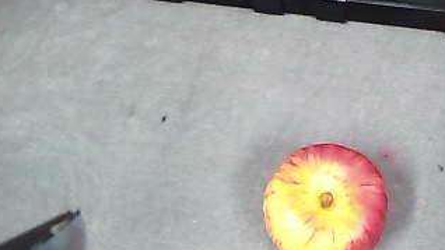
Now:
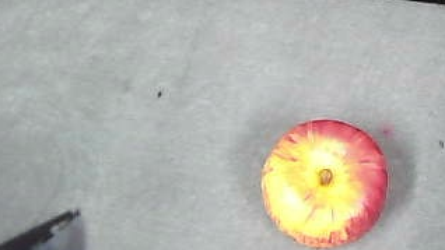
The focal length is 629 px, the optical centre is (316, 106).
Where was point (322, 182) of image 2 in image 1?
[323, 205]
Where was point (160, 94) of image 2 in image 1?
[164, 118]
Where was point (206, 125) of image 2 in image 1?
[209, 148]
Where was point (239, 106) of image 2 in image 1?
[242, 131]
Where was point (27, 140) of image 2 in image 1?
[33, 163]
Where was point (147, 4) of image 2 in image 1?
[153, 31]
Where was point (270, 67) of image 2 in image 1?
[273, 92]
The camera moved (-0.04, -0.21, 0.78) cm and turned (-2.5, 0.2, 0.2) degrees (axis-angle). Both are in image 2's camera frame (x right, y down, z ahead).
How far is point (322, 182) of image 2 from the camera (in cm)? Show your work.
In image 1: (323, 205)
Lens distortion: small
With the camera's turn undone = (323, 205) rotated by (2.5, -0.2, -0.2) degrees = (321, 177)
Shift in y = 177 - 182 = -5 px, too small to triangulate
Depth by eye ≈ 34.0 cm
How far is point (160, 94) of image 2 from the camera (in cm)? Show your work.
In image 1: (164, 118)
Lens distortion: small
With the camera's turn undone = (164, 118) rotated by (2.5, -0.2, -0.2) degrees = (162, 91)
Shift in y = 91 - 94 = -3 px, too small to triangulate
Depth by eye ≈ 44.0 cm
